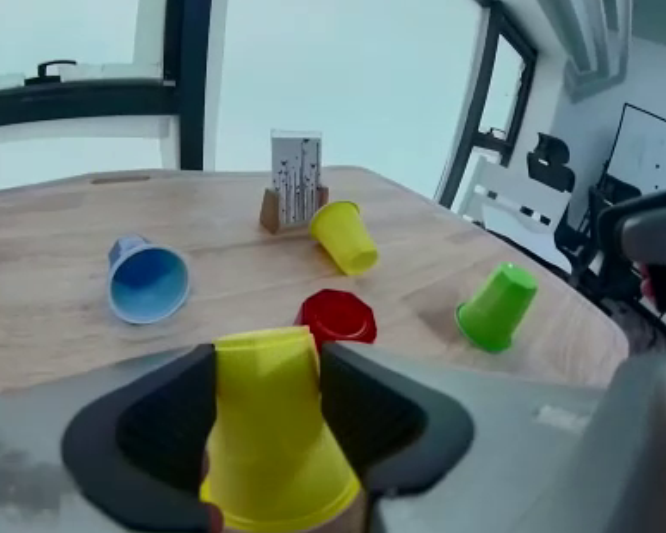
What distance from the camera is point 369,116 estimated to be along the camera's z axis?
3.518ft

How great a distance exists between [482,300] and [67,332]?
0.40 m

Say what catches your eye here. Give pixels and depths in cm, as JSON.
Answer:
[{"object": "yellow cup", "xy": [267, 437], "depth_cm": 12.4}, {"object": "red cup", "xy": [336, 317], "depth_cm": 16.4}]

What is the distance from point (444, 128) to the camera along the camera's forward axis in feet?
4.77

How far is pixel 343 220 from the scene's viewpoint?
31.8 cm

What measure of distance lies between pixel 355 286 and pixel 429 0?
147.1cm

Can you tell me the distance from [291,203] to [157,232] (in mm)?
196

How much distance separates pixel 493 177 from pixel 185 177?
103.9 cm

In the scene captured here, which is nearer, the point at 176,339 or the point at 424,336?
the point at 176,339

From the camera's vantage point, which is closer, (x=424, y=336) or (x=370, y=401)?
(x=370, y=401)

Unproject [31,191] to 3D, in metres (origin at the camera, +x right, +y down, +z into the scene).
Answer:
(-0.540, -0.111, 0.258)

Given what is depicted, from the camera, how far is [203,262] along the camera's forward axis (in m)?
0.28

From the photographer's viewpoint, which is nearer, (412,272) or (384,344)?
(384,344)

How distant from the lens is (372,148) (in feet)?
3.94

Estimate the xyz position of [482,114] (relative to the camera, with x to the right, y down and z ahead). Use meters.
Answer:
(1.120, -1.000, 1.613)

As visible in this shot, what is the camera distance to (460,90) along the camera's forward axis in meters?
1.35

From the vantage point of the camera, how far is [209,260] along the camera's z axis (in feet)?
0.92

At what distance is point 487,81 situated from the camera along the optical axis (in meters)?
1.35
